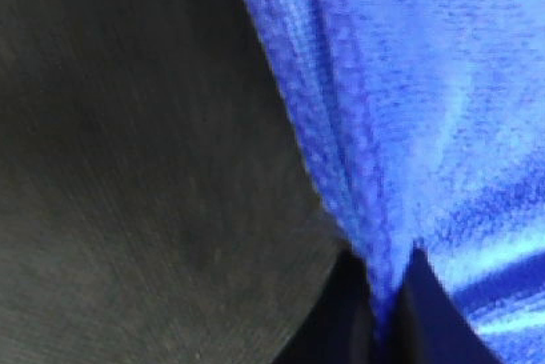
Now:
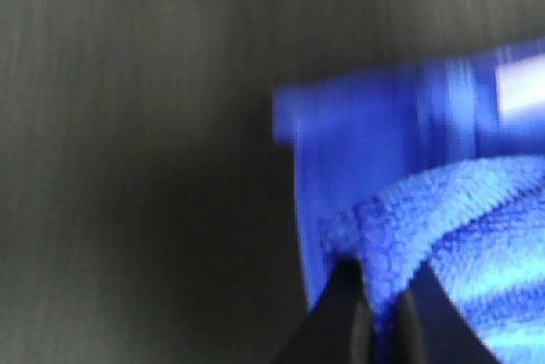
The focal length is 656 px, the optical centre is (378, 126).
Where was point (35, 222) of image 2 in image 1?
out of view
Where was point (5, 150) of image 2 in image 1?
out of view
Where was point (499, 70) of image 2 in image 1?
out of view
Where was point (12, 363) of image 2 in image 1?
out of view
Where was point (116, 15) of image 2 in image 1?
out of view
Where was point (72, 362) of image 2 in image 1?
out of view
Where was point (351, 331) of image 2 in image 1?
on the gripper
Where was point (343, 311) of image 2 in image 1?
on the gripper
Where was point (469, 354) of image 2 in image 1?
on the gripper
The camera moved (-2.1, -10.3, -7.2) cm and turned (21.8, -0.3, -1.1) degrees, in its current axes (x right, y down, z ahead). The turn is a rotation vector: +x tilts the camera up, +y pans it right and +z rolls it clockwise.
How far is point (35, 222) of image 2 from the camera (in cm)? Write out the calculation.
In image 1: out of view, so can't triangulate
Depth ~ 15.7 cm
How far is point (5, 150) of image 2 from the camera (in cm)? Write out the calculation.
In image 1: out of view, so can't triangulate
Depth ~ 15.4 cm
